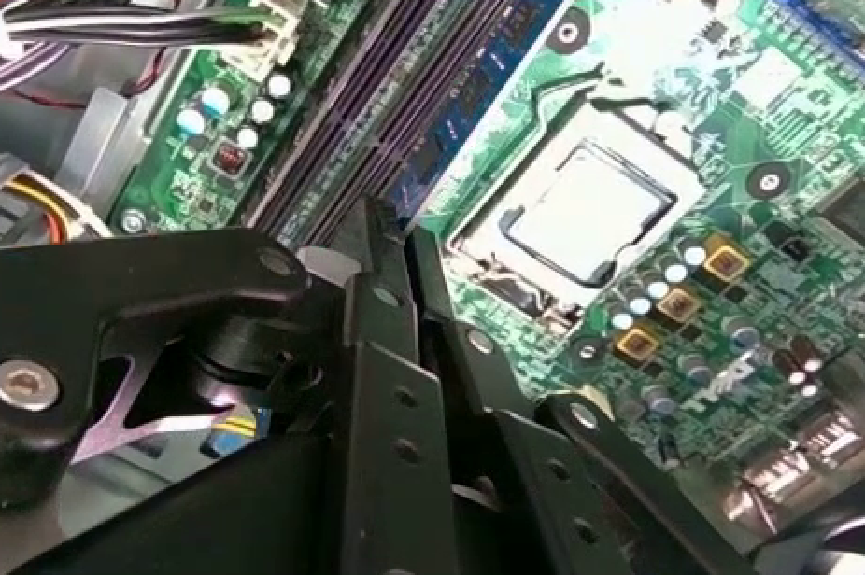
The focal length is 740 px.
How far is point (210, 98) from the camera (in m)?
0.20
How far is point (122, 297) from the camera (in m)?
0.09
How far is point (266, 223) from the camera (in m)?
0.23
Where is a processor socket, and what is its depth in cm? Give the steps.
Location: (598, 191)
Opposite edges: (513, 273), (653, 133)
Span in the image = √((653 - 513)² + (273 - 133)²) = 198 px
Actual span ≈ 5.6 cm
Distance = focal length · actual span / span in the image = 740 · 5.6 / 198 = 20.9 cm
